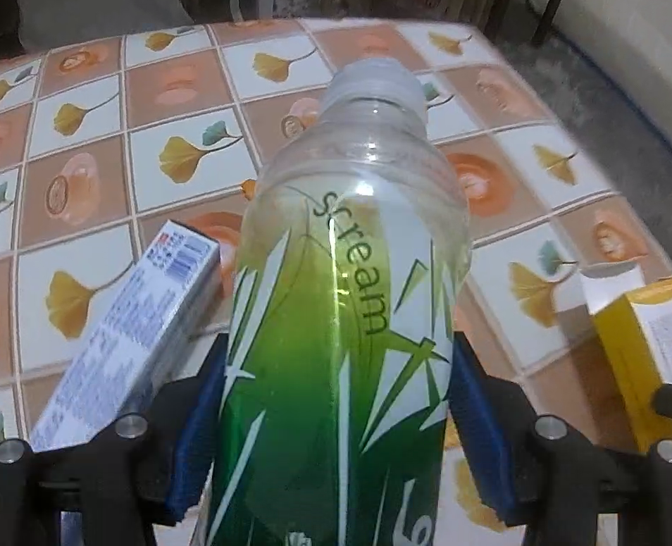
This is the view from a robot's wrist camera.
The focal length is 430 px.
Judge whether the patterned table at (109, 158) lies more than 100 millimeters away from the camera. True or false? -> True.
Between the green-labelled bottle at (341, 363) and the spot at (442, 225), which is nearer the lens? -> green-labelled bottle at (341, 363)
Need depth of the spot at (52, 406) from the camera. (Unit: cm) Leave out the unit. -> 16.5
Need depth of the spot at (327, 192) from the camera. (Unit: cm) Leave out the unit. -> 10.5
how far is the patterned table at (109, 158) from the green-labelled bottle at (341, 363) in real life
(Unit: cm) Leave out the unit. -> 29.8
